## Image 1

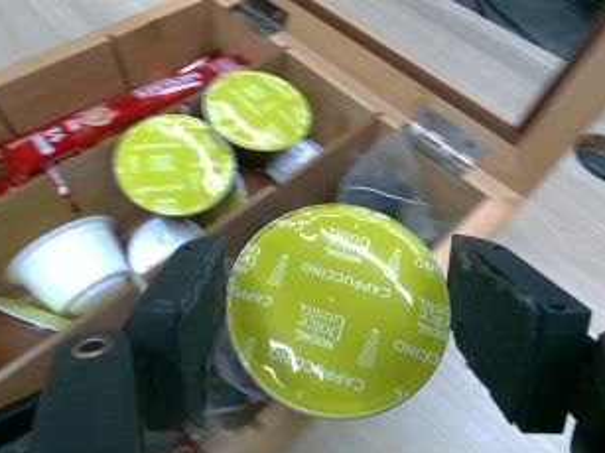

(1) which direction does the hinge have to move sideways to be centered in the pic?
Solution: left
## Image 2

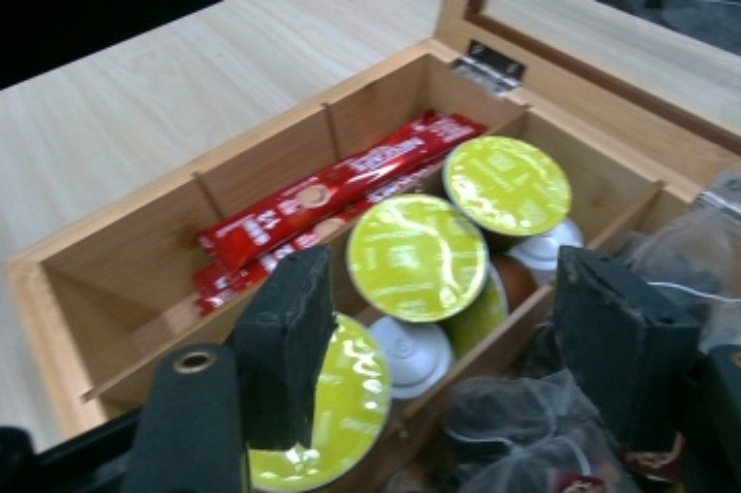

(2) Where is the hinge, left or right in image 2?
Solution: right
